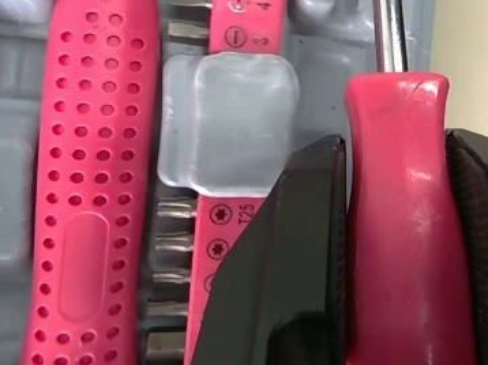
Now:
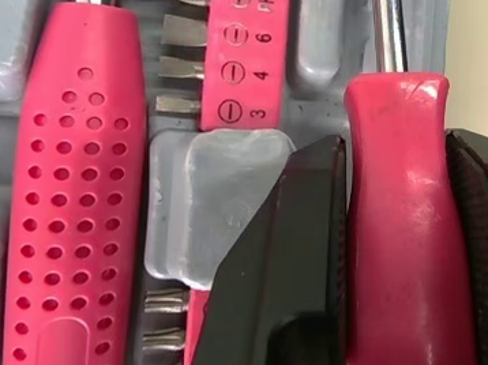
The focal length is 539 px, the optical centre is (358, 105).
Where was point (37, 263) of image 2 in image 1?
[63, 163]
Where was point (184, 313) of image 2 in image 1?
[193, 220]
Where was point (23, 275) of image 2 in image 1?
[52, 174]
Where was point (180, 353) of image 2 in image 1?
[189, 253]
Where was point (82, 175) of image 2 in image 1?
[103, 87]
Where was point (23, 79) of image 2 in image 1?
[51, 0]
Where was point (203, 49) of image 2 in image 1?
out of view
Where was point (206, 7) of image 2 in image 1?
out of view
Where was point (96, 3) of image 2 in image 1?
out of view
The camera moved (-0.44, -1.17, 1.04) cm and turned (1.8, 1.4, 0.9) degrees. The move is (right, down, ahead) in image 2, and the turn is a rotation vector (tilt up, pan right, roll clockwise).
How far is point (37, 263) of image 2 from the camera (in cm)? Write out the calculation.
In image 1: (63, 163)
Lens distortion: small
Corrected for the turn = (63, 163) rotated by (-1.8, -1.4, -0.9) degrees = (46, 186)
Shift in y = 186 − 263 = -77 px
Pixels from centre = 186 − 105 = 81 px
Depth = (focal length × move down − pixels from centre × move ahead) ÷ shift = (539 × (-1.17) − 81 × 1.04) ÷ (-77) = (-630.63 − 84.24) ÷ (-77) = -714.87 ÷ (-77) = 9.3 cm
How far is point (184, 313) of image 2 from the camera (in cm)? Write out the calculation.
In image 1: (193, 220)
Lens distortion: small
Corrected for the turn = (193, 220) rotated by (-1.8, -1.4, -0.9) degrees = (179, 242)
Shift in y = 242 − 313 = -71 px
Pixels from centre = 242 − 105 = 137 px
Depth = (focal length × move down − pixels from centre × move ahead) ÷ shift = (539 × (-1.17) − 137 × 1.04) ÷ (-71) = (-630.63 − 142.48) ÷ (-71) = -773.11 ÷ (-71) = 10.9 cm
